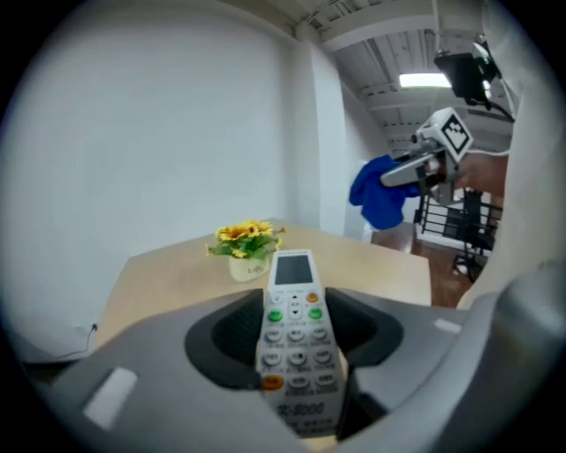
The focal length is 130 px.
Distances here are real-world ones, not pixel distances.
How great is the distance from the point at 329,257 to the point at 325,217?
736 mm

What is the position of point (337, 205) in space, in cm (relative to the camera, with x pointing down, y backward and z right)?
(-17.4, -124.9, 52.4)

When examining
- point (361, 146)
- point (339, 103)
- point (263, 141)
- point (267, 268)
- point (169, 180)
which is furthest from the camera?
point (361, 146)

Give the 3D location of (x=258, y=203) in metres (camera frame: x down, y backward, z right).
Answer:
(-0.144, -0.966, -0.186)

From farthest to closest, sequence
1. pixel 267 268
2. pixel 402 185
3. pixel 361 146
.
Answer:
1. pixel 361 146
2. pixel 267 268
3. pixel 402 185

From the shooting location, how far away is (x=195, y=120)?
558 mm

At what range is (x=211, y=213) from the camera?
760 millimetres

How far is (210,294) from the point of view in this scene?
0.31m

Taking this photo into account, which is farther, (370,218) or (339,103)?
(339,103)

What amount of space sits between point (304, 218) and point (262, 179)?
1.741ft

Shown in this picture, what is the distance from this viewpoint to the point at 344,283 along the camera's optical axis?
339mm

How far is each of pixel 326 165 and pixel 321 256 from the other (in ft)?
2.74

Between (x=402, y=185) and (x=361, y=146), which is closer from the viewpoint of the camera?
(x=402, y=185)

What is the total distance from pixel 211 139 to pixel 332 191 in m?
1.01

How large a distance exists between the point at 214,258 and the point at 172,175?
51.1 centimetres

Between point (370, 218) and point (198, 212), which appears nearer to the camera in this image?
point (370, 218)

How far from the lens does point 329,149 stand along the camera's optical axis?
1017 millimetres

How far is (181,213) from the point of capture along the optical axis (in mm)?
641

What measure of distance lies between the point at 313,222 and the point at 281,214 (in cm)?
28.9

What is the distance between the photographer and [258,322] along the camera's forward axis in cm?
9.3

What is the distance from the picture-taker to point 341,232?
1.43 metres

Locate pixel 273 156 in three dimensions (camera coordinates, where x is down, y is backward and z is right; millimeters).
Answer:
(-519, -962, -78)

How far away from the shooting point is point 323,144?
95.4 centimetres
